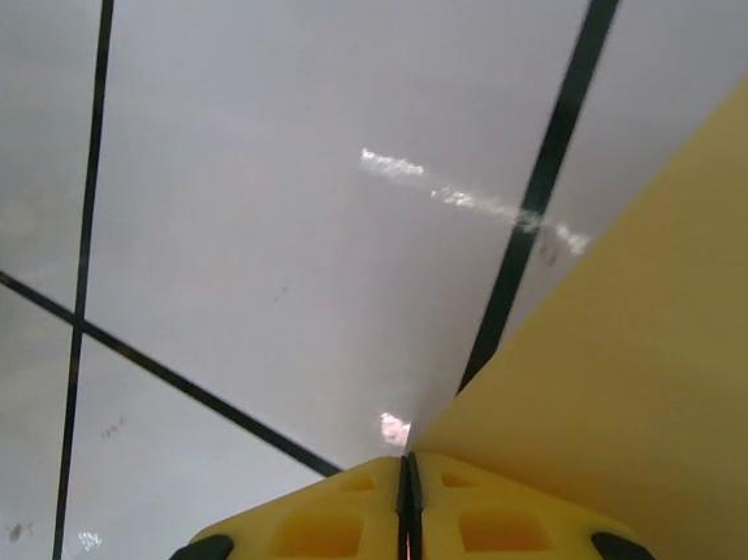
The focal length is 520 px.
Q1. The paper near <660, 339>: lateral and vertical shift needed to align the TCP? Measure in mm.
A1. right: 35 millimeters; up: 34 millimeters

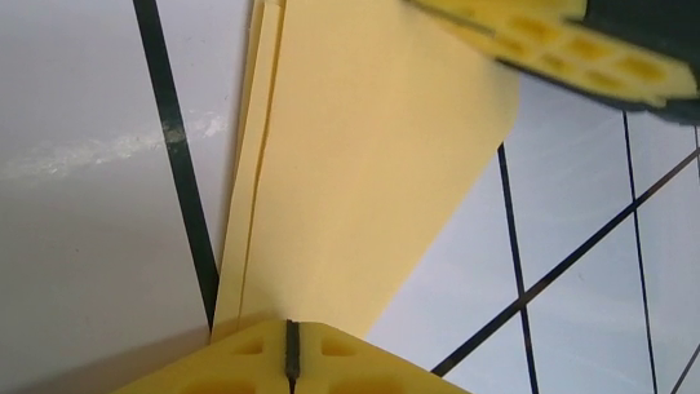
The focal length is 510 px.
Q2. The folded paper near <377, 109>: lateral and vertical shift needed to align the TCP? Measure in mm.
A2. right: 19 millimeters; up: 32 millimeters

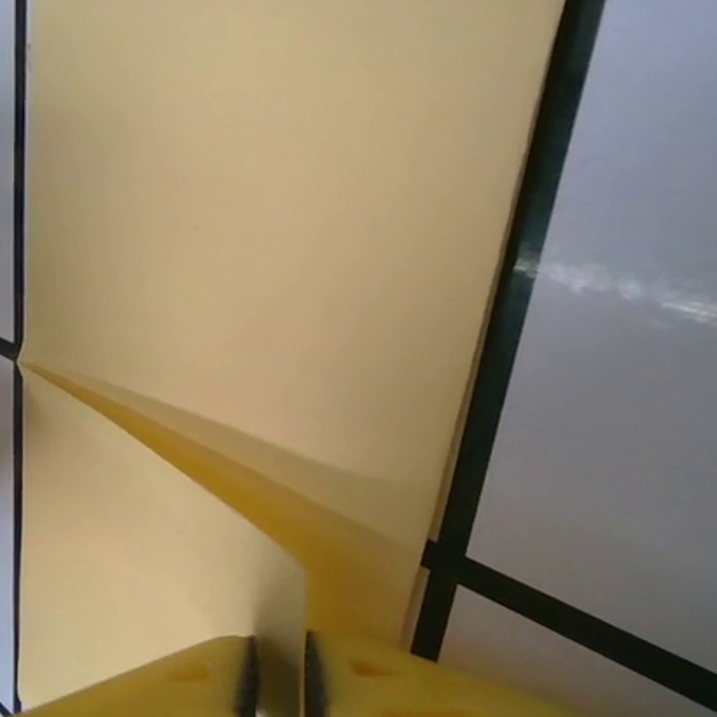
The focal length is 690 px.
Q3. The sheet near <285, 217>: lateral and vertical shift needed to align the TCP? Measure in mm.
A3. right: 0 millimeters; up: 55 millimeters

